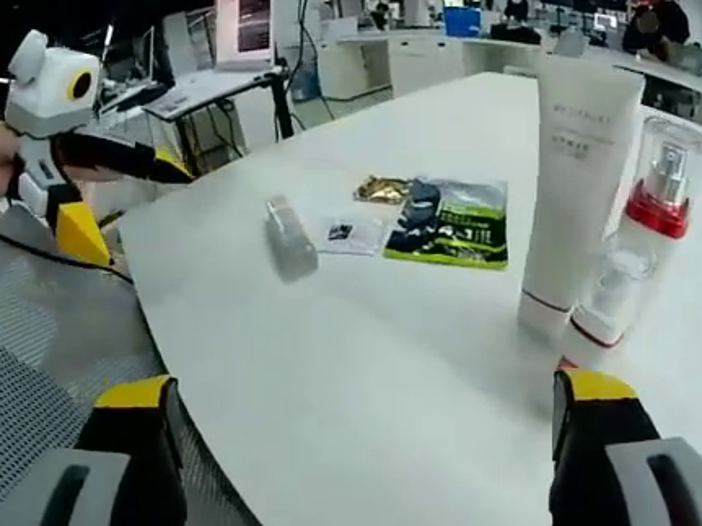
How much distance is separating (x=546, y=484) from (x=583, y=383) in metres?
0.12

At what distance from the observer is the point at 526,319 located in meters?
0.23

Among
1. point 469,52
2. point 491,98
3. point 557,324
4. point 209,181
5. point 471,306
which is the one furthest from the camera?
point 469,52

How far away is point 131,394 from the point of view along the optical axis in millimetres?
88

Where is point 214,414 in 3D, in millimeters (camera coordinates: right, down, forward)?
(-98, 111, 218)

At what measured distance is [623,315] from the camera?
0.12 metres

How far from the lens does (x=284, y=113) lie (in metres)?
0.85

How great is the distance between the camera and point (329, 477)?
6.99 inches

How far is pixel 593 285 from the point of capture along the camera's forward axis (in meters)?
0.13

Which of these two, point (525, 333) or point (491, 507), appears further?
point (525, 333)

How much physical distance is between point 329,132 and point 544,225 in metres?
0.53

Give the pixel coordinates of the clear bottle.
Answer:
(287, 233)

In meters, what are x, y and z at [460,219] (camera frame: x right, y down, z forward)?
(0.115, -0.045, 0.349)

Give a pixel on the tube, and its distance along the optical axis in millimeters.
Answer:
(574,197), 159 millimeters

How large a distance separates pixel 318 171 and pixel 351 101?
3428 millimetres

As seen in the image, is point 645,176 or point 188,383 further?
point 188,383

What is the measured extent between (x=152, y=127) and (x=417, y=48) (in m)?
2.18

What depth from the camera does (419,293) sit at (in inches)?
11.17

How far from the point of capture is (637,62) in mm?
1506
